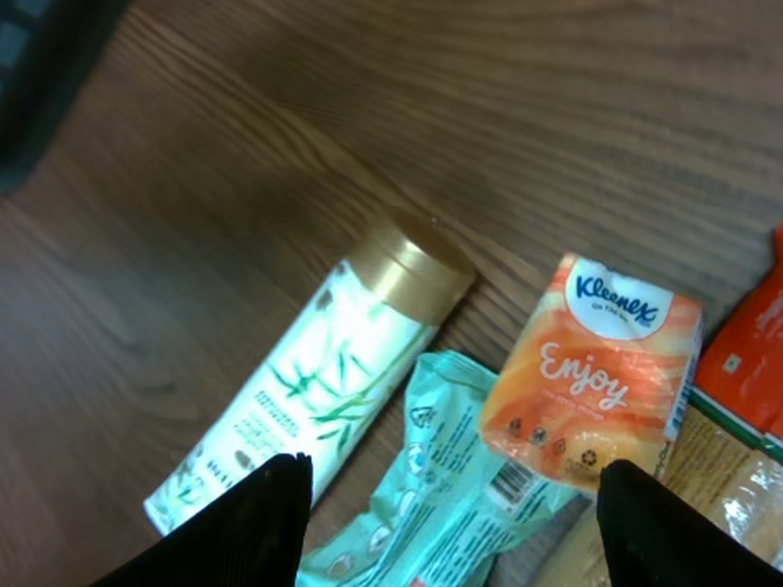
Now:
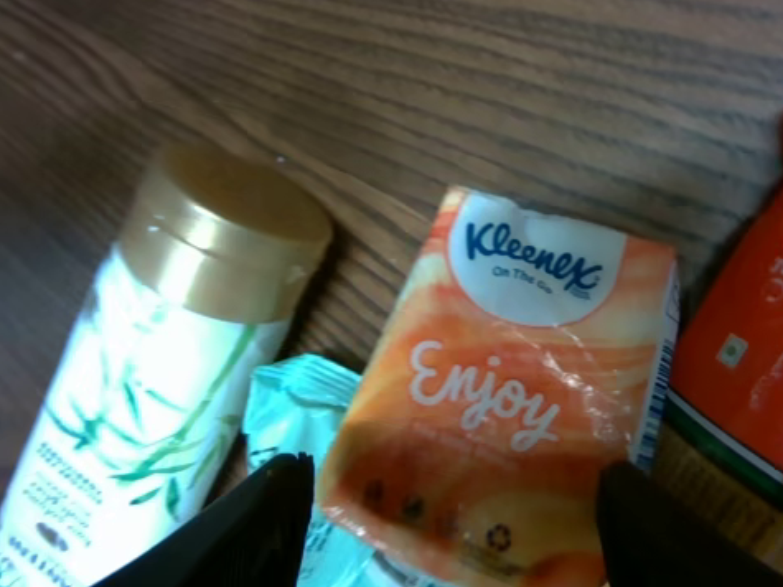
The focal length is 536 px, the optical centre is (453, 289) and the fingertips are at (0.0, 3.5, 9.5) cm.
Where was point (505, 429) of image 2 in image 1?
[596, 396]
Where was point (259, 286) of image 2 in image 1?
[433, 300]
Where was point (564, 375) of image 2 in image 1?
[632, 369]
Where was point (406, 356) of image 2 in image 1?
[538, 350]
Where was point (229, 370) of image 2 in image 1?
[405, 352]
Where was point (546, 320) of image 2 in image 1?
[622, 336]
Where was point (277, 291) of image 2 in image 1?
[442, 305]
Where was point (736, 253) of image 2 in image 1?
[738, 310]
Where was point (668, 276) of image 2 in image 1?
[697, 318]
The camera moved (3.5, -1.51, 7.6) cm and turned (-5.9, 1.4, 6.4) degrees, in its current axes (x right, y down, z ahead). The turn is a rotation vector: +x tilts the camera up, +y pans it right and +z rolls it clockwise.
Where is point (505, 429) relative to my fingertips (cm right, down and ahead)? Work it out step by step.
Match in image 1: (596, 396)
Lens distortion: small
Corrected for the turn = (596, 396) rotated by (5.9, -1.4, -6.4) degrees = (588, 324)
Parallax in y = 324 - 429 = -105 px
Pixels from centre = 324 - 289 = 35 px
Depth = (focal length * move down - pixels from centre * move ahead) / parallax = (536 * (-1.51) - 35 * 7.6) / (-105) = (-809.36 - 266) / (-105) = -1075.36 / (-105) = 10.2 cm
Right of the camera = (x - centre x) * depth / focal length = (505 - 453) * 10.2 / 536 = 1.0 cm
Down from the camera = (y - centre y) * depth / focal length = (429 - 289) * 10.2 / 536 = 2.7 cm
From the fingertips = (right, down, depth) - fingertips = (1.0, 2.7, 10.2) - (0.0, 3.5, 9.5) = (1.0, -0.8, 0.7) cm
Between the fingers? maybe
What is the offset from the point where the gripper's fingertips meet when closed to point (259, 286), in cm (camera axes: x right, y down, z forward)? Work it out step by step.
Match in image 1: (433, 300)
Lens distortion: small
Corrected for the turn = (433, 300) rotated by (5.9, -1.4, -6.4) degrees = (418, 248)
Parallax in x = 418 - 259 = 159 px
Pixels from centre = 418 - 453 = -35 px
Depth = (focal length * move right - pixels from centre * move ahead) / parallax = (536 * 3.5 - (-35) * 7.6) / 159 = (1876 - (-266)) / 159 = 2142 / 159 = 13.5 cm
Right of the camera = (x - centre x) * depth / focal length = (259 - 453) * 13.5 / 536 = -4.9 cm
Down from the camera = (y - centre y) * depth / focal length = (286 - 289) * 13.5 / 536 = -0.1 cm
From the fingertips = (right, down, depth) - fingertips = (-4.9, -0.1, 13.5) - (0.0, 3.5, 9.5) = (-4.9, -3.6, 4.0) cm
Between the fingers? no
